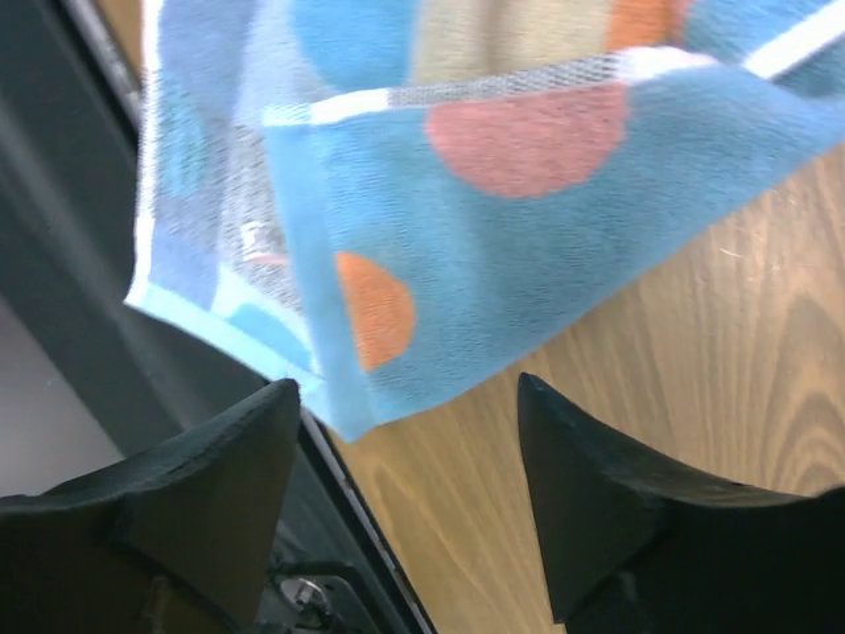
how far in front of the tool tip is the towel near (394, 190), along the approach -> 5.0 cm.
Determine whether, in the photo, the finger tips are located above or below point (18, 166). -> Below.
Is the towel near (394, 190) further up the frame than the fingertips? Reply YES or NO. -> YES.
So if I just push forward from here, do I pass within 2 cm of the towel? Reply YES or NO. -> NO.
